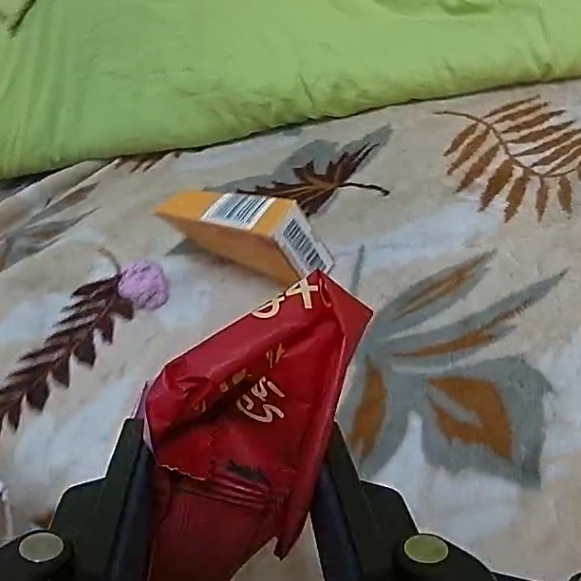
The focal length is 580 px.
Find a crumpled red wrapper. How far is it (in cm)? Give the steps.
Location: (247, 390)
Endpoints: (144, 423), (317, 478)
Size in the image = √((317 − 144)² + (478 − 423)²) = 182 px
Real size ≈ 3.2 cm
Distance = focal length × real size ÷ size in the image = 580 × 3.2 ÷ 182 = 10.2 cm
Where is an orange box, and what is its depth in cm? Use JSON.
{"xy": [247, 227], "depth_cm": 28.7}
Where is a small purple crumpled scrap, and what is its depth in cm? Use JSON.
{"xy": [142, 284], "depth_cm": 36.9}
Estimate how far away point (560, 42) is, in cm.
35.3
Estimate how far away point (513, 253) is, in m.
0.26
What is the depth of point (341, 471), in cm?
9.9
